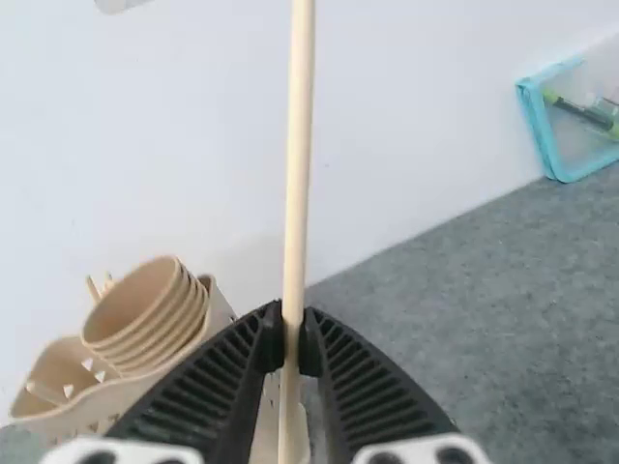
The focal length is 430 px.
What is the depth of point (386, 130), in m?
0.45
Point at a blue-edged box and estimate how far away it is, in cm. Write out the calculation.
Pixel: (571, 116)
Endpoints: (566, 59), (603, 167)
Apparent size = sqrt((603 - 566)**2 + (167 - 59)**2) = 114 px
Real size ~ 11.5 cm
Distance from the camera = focal length * real size / apparent size = 430 * 11.5 / 114 = 43.4 cm
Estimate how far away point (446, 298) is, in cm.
40.2
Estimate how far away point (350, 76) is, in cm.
42.1
